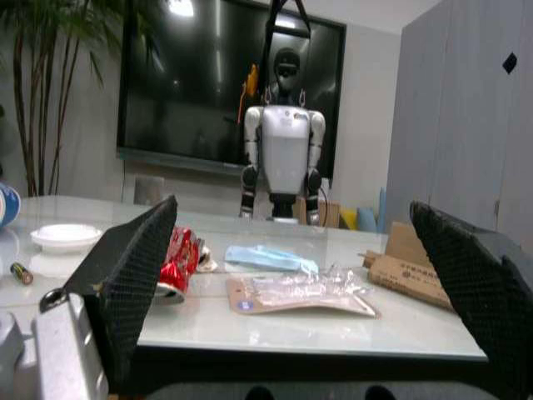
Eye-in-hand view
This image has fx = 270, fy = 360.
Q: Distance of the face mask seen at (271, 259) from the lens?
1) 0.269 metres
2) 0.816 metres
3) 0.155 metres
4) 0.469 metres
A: 4
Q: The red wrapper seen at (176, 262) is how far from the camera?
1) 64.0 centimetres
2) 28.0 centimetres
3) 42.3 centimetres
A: 2
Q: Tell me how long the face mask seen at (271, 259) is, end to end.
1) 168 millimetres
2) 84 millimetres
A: 1
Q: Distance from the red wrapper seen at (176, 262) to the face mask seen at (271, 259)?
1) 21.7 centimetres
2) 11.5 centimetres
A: 1
